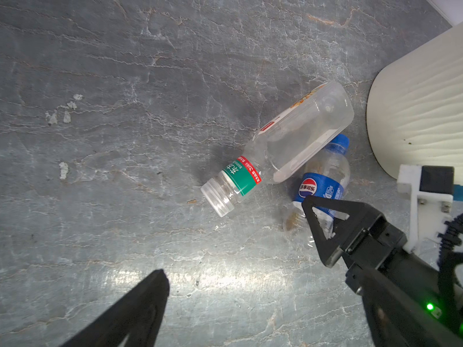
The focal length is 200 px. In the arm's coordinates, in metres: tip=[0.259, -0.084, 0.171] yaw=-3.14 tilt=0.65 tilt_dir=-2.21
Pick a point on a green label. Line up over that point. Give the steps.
Green label: pixel (240, 171)
Going straight down, the gripper lands at: (203, 220)
Error right in the image ≈ 0.030 m
Error up in the image ≈ 0.055 m
Image right, in the arm's axes = (cos(yaw), sin(yaw)) = (cos(-3.14), sin(-3.14)) = (-1.000, -0.002)
Image up, in the arm's axes = (-sin(yaw), cos(yaw)) = (0.002, -1.000)
Move = error right * image right + error up * image up = 0.030 * (-1.000, -0.002) + 0.055 * (0.002, -1.000) = (-0.030, -0.055) m
New position = tip + move = (0.259, -0.084) + (-0.030, -0.055) = (0.229, -0.139) m
Distance to move = sqrt((-0.030)^2 + (-0.055)^2) = 0.063 m
Lined up before the move (within 0.02 m)? 0.063 >= 0.02, so no
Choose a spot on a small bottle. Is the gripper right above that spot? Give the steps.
Small bottle: pixel (302, 129)
Going straight down, the gripper lands at: (203, 220)
Error right in the image ≈ 0.100 m
Error up in the image ≈ 0.102 m
Image right, in the arm's axes = (cos(yaw), sin(yaw)) = (cos(-3.14), sin(-3.14)) = (-1.000, -0.002)
Image up, in the arm's axes = (-sin(yaw), cos(yaw)) = (0.002, -1.000)
Move = error right * image right + error up * image up = 0.100 * (-1.000, -0.002) + 0.102 * (0.002, -1.000) = (-0.100, -0.102) m
New position = tip + move = (0.259, -0.084) + (-0.100, -0.102) = (0.159, -0.186) m
Distance to move = sqrt((-0.100)^2 + (-0.102)^2) = 0.143 m
Lined up (within 0.02 m)? 0.143 >= 0.02, so no
